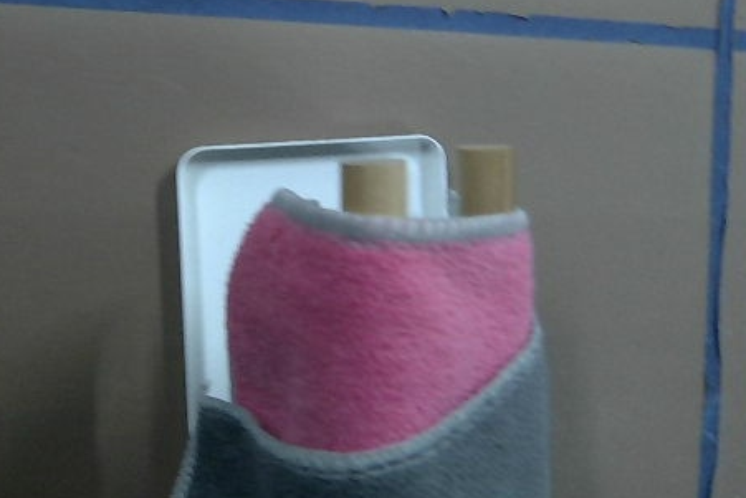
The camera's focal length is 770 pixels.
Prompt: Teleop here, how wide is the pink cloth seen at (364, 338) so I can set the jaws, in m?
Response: It measures about 0.047 m.

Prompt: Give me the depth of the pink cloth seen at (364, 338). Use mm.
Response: Maybe 176 mm.

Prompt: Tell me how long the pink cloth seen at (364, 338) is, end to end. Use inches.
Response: around 3.0 in

